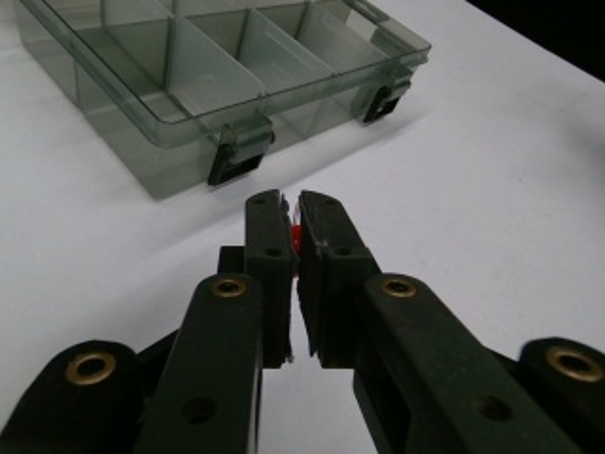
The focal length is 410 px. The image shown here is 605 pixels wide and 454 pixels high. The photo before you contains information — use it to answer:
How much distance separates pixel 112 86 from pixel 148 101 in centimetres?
6.0

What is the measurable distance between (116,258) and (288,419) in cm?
8.1

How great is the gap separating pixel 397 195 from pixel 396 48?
0.361 feet

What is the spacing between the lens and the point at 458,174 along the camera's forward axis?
10.16 inches

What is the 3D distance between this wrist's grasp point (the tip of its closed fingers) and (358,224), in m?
0.091

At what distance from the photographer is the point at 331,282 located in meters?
0.081

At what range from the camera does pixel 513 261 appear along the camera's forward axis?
223 mm

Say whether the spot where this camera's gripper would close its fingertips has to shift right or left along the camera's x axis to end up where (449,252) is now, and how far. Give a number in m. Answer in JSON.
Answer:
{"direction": "right", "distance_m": 0.072}

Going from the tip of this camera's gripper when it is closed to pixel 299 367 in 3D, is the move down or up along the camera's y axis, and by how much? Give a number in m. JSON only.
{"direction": "down", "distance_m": 0.047}

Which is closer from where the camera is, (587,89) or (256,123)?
(256,123)

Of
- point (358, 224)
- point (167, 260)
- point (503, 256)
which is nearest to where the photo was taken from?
point (167, 260)

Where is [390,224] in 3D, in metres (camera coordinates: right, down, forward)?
(0.043, -0.001, 0.208)

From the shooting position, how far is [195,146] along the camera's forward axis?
0.504 feet

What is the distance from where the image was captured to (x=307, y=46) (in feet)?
0.841

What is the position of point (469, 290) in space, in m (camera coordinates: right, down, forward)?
(0.077, 0.029, 0.198)

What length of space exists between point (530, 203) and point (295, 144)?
153mm

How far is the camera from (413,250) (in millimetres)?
201

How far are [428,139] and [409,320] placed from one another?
0.227 meters

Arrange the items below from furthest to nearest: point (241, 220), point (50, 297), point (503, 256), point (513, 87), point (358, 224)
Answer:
point (513, 87) → point (503, 256) → point (358, 224) → point (241, 220) → point (50, 297)

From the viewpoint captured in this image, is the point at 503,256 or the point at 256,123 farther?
the point at 503,256

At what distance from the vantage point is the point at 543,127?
0.346 metres

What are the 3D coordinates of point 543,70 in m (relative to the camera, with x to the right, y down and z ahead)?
(0.243, -0.158, 0.437)

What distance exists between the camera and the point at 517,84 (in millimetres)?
389

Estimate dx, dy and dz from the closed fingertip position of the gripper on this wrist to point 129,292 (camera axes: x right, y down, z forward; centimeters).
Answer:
(-5.9, 2.1, 2.5)

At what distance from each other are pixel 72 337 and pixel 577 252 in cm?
26.3

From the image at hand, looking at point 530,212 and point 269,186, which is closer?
point 269,186

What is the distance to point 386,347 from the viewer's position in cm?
6.6
